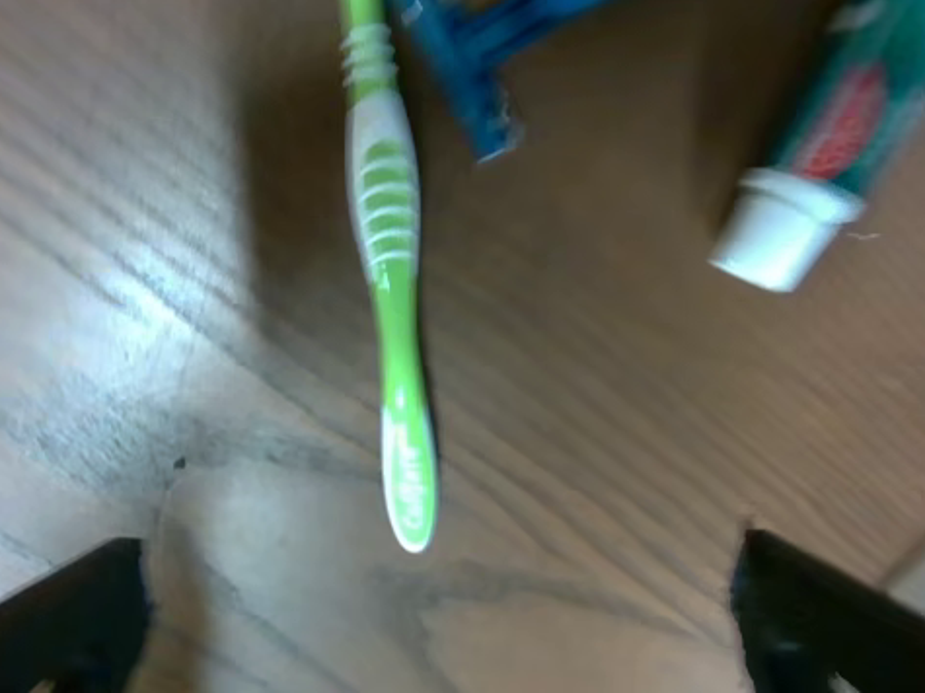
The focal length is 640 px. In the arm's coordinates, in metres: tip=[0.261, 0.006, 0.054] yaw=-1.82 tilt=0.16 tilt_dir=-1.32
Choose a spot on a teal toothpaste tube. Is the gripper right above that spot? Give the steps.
Teal toothpaste tube: pixel (900, 32)
Going straight down, the gripper lands at: (387, 386)
Error right in the picture ≈ 0.101 m
Error up in the picture ≈ 0.079 m
Picture right, in the arm's axes = (cos(yaw), sin(yaw)) = (cos(-1.82), sin(-1.82)) = (-0.247, -0.969)
Picture up, in the arm's axes = (-sin(yaw), cos(yaw)) = (0.969, -0.247)
Move = error right × picture right + error up × picture up = 0.101 × (-0.247, -0.969) + 0.079 × (0.969, -0.247) = (0.052, -0.117) m
Goal = tip + move = (0.261, 0.006) + (0.052, -0.117) = (0.313, -0.111) m
Length of the move = √(0.052² + (-0.117)²) = 0.128 m
Lined up (within 0.02 m)? 0.128 ≥ 0.02, so no
